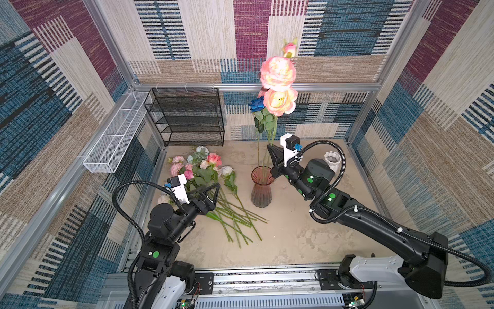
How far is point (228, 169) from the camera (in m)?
1.030
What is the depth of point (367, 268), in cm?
57.8
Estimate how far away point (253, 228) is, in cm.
86.8
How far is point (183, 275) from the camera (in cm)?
63.4
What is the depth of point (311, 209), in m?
0.511
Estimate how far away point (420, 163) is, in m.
0.765
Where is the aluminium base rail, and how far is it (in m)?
(293, 285), 0.741 m
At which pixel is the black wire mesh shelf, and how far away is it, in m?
(184, 117), 1.127 m
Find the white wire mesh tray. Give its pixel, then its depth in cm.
(123, 123), 83.4 cm
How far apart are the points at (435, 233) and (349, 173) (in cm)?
67.3
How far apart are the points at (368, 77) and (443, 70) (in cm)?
33.3
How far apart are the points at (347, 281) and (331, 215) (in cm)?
30.7
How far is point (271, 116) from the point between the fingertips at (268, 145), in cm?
16.2
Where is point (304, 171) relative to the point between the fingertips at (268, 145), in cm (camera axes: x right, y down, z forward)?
8.0, 7.8, -13.8
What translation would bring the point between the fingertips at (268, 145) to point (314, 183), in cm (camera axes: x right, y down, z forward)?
10.1, 10.9, -14.9
